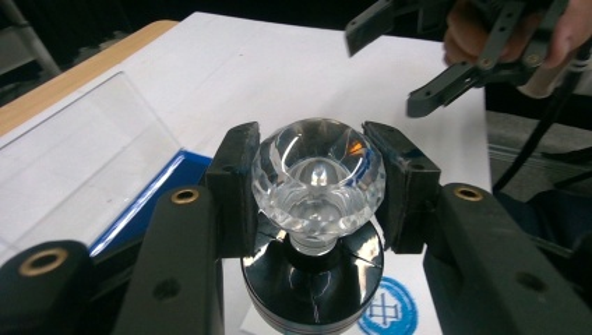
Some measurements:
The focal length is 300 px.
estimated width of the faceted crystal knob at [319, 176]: 4 cm.
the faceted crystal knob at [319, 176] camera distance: 9 cm.
